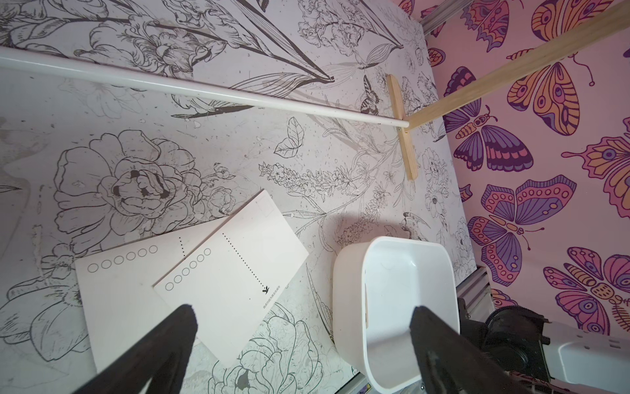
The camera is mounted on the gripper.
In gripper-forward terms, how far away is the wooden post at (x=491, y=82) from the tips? Roughly 326 millimeters.
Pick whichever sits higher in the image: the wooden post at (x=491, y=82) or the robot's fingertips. The wooden post at (x=491, y=82).
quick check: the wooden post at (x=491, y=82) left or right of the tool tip Right.
